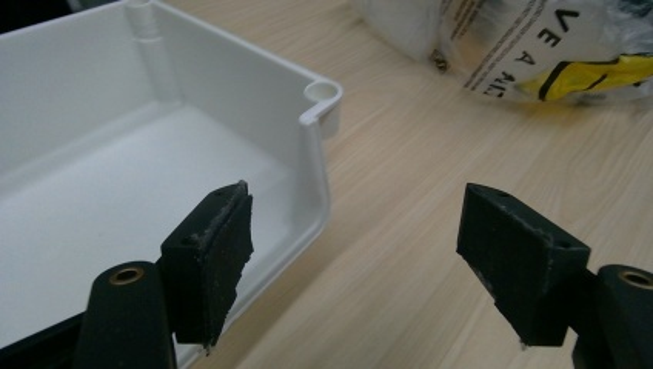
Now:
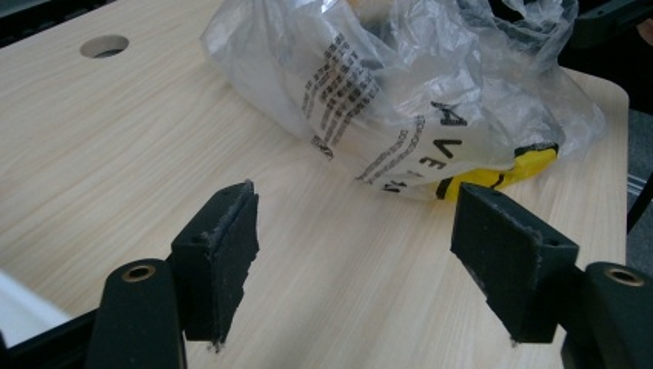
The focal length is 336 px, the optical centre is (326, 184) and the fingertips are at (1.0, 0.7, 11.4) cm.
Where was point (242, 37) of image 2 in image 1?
out of view
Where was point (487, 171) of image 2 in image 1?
[589, 68]
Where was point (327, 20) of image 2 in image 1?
out of view
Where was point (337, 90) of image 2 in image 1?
out of view
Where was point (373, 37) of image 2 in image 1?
out of view
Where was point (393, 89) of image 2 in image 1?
out of view
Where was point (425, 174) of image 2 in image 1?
[538, 58]
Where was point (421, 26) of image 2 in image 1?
out of view
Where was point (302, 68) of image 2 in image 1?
out of view
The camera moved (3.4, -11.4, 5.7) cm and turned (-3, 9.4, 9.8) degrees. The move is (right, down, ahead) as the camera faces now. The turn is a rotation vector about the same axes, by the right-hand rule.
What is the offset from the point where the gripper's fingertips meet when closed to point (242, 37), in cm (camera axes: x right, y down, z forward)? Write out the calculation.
In image 1: out of view, so can't triangulate
Depth by eye: about 27.2 cm
Right of the camera = (x - centre x) * depth / focal length = (242 - 326) * 27.2 / 336 = -6.8 cm
Down from the camera = (y - centre y) * depth / focal length = (37 - 184) * 27.2 / 336 = -11.9 cm
Offset = (right, down, depth) - fingertips = (-6.8, -11.9, 27.2) - (1.0, 0.7, 11.4) = (-7.8, -12.6, 15.8) cm
Between the fingers? no
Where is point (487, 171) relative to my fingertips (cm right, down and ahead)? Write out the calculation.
In image 1: (589, 68)
Lens distortion: small
With the camera's turn undone = (589, 68) rotated by (3, -9.4, -9.8) degrees = (492, 25)
Disparity in y = 25 - 171 = -146 px
Pixels from centre = 25 - 184 = -159 px
Depth = (focal length * move down - pixels from centre * move ahead) / disparity = (336 * (-11.4) - (-159) * 5.7) / (-146) = (-3830.4 - (-906.3)) / (-146) = -2924.1 / (-146) = 20.0 cm
Right of the camera = (x - centre x) * depth / focal length = (487 - 326) * 20.0 / 336 = 9.6 cm
Down from the camera = (y - centre y) * depth / focal length = (171 - 184) * 20.0 / 336 = -0.8 cm
Offset = (right, down, depth) - fingertips = (9.6, -0.8, 20.0) - (1.0, 0.7, 11.4) = (8.6, -1.5, 8.6) cm
Between the fingers? no
